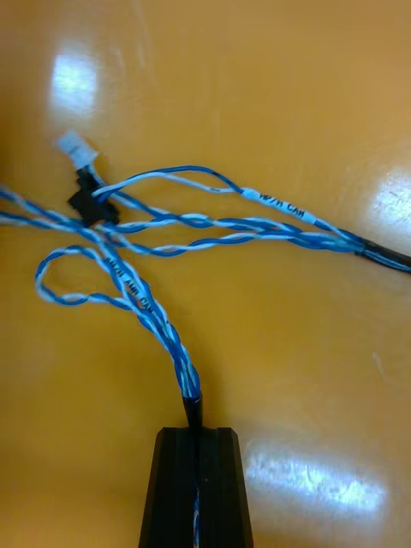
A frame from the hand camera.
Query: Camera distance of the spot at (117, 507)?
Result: 4.6 in
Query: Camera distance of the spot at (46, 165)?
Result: 3.5 in
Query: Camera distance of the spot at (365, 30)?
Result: 3.1 in
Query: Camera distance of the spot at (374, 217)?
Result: 3.5 in
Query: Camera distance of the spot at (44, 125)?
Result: 3.4 in
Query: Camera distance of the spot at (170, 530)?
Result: 2.8 in
